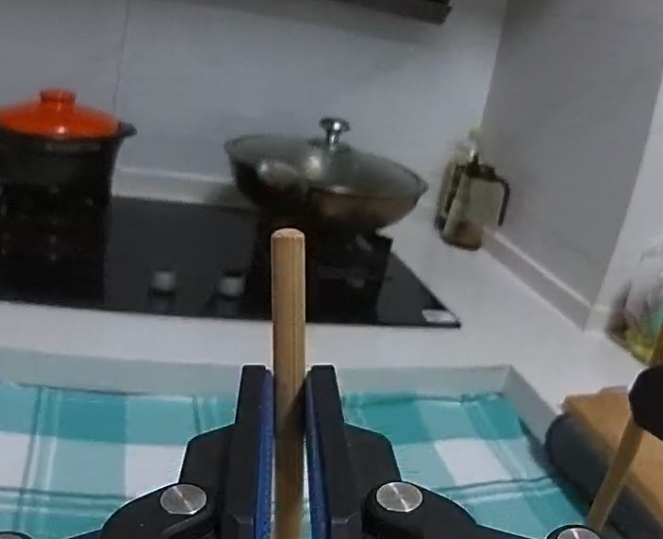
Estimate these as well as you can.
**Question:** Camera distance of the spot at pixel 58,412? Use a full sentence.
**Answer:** The camera sees the spot at pixel 58,412 at a depth of 54.4 centimetres.

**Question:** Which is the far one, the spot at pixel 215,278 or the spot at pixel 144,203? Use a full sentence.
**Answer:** Out of the spot at pixel 215,278 and the spot at pixel 144,203, the one further from the camera is the spot at pixel 144,203.

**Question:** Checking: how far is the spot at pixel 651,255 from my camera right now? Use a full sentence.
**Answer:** The range from the camera to the spot at pixel 651,255 is 86.1 centimetres.

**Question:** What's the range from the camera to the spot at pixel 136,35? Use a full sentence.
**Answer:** The spot at pixel 136,35 appears at a camera distance of 96.1 centimetres.

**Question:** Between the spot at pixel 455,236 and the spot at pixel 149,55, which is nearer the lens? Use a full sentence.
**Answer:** Between the spot at pixel 149,55 and the spot at pixel 455,236, the one closer to the camera is the spot at pixel 149,55.

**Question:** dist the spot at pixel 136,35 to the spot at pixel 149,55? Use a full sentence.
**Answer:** Going straight from the spot at pixel 136,35 to the spot at pixel 149,55 covers 4.6 centimetres.

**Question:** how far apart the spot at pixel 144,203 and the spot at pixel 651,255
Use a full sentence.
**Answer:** The actual distance between the spot at pixel 144,203 and the spot at pixel 651,255 is close to 88.3 centimetres.

